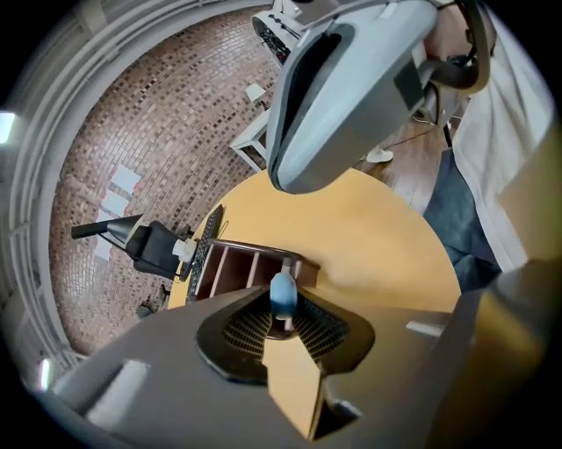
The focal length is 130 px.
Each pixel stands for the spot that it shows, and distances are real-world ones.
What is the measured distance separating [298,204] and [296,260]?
16.3cm

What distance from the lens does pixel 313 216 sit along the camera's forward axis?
26.5cm

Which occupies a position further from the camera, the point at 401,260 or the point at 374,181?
the point at 374,181

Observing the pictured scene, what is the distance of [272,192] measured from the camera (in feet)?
1.29

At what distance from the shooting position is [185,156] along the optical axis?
46.68 inches

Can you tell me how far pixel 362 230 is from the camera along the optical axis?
0.19 metres

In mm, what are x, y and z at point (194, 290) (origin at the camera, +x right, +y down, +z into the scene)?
(-282, 225, 360)

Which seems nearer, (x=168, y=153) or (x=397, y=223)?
(x=397, y=223)

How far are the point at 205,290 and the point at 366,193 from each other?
330 mm

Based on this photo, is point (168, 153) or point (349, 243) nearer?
point (349, 243)

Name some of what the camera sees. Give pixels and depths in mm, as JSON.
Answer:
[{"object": "box", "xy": [242, 268], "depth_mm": 213}]

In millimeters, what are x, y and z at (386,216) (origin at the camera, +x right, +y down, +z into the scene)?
(167, -9, 177)

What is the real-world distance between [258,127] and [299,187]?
1.34m

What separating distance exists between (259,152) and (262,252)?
1.20 metres

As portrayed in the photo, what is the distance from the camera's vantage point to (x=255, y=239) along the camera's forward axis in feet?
1.12

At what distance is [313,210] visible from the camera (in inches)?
10.71

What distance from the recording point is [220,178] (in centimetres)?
151.2

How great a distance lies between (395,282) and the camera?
13.3 centimetres
